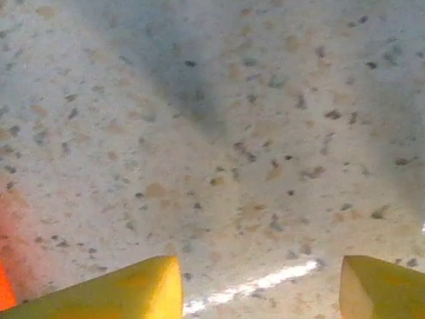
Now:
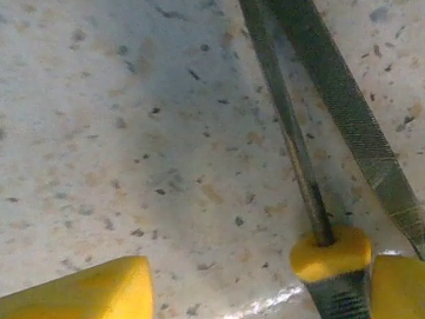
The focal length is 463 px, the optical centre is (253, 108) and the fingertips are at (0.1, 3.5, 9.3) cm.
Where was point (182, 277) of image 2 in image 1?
[374, 172]
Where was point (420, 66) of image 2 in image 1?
out of view
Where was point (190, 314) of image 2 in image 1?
[374, 218]
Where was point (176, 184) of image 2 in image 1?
[392, 56]
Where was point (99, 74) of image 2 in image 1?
out of view
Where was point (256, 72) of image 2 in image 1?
out of view
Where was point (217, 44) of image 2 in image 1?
out of view
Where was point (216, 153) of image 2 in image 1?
out of view
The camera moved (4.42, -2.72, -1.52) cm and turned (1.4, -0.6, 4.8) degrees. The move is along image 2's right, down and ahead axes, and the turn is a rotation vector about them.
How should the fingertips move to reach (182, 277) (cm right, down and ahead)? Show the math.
Same point in image 1: (374, 172)
Lens distortion: small
Corrected for the turn = (374, 172) rotated by (-1.4, 0.6, -4.8) degrees = (385, 173)
Parallax in x = 385 - 182 = 203 px
Pixels from centre = 385 - 253 = 132 px
Depth = (focal length * move right - pixels from centre * move ahead) / parallax = (463 * 4.42 - 132 * (-1.52)) / 203 = (2046.46 - (-200.64)) / 203 = 2247.1 / 203 = 11.1 cm
Right of the camera = (x - centre x) * depth / focal length = (182 - 253) * 11.1 / 463 = -1.7 cm
Down from the camera = (y - centre y) * depth / focal length = (277 - 108) * 11.1 / 463 = 4.1 cm
From the fingertips = (right, down, depth) - fingertips = (-1.7, 4.1, 11.1) - (0.1, 3.5, 9.3) = (-1.8, 0.6, 1.8) cm
Would closing now pinch that exact spot? maybe
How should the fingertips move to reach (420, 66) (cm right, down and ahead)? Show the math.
Same point in image 1: out of view, so can't triangulate
Depth by eye: about 9.4 cm
Right of the camera = (x - centre x) * depth / focal length = (420 - 253) * 9.4 / 463 = 3.4 cm
Down from the camera = (y - centre y) * depth / focal length = (66 - 108) * 9.4 / 463 = -0.9 cm
From the fingertips = (right, down, depth) - fingertips = (3.4, -0.9, 9.4) - (0.1, 3.5, 9.3) = (3.3, -4.4, 0.1) cm
Would closing now pinch that exact spot? no
